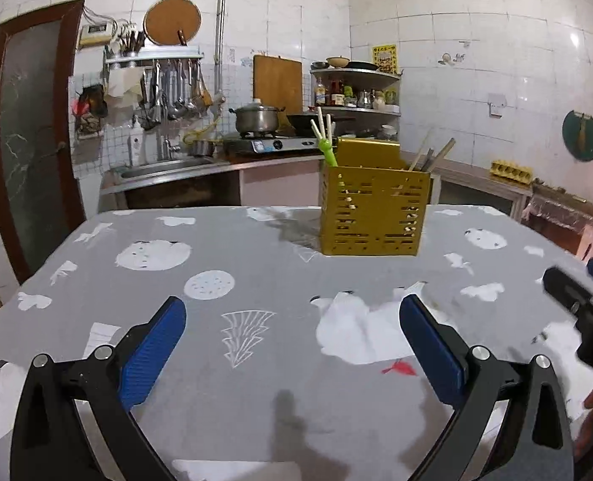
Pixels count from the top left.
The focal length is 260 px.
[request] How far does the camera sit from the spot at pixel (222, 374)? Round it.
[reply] The spot at pixel (222, 374) sits about 0.19 m away.
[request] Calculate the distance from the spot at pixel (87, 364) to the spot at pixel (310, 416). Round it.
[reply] 0.15 m or so.
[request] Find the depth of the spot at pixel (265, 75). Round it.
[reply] I'd say 1.55 m.
